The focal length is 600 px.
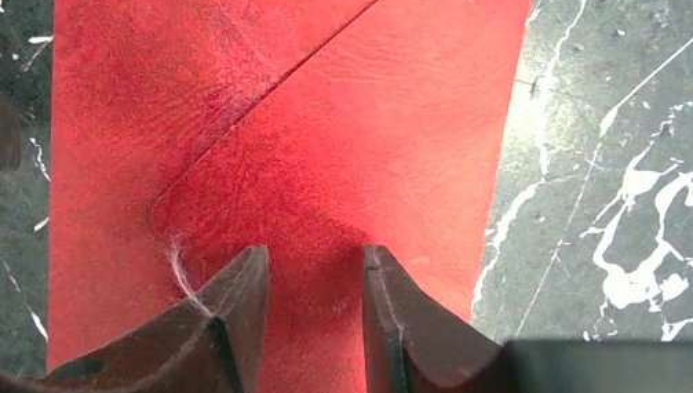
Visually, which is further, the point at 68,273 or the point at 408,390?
the point at 68,273

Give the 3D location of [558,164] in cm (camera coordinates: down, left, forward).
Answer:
(-0.8, -5.5, 15.6)

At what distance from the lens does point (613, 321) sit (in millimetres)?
170

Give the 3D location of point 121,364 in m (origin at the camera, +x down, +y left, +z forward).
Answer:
(0.021, 0.029, 0.076)

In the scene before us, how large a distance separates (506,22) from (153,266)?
0.106 metres

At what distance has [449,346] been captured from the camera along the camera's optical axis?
83mm

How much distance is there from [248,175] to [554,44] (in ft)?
0.271

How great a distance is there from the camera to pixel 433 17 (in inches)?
5.60

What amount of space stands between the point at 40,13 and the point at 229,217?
63 mm

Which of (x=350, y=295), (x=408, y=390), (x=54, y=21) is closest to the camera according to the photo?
(x=408, y=390)

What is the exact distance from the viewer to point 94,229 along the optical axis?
145 mm

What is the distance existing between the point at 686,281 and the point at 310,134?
4.52 inches

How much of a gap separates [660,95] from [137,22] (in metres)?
0.132

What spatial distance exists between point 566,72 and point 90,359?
12.6 cm

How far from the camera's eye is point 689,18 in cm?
15.1

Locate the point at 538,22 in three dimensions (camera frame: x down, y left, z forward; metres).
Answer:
(-0.043, -0.047, 0.147)

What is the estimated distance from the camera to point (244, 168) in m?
0.145

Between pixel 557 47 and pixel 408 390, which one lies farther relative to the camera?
pixel 557 47

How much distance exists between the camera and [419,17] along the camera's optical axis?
0.465ft

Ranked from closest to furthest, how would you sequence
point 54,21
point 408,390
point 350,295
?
point 408,390, point 54,21, point 350,295

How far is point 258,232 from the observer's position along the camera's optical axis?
0.150 m

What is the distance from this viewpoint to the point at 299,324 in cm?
15.7
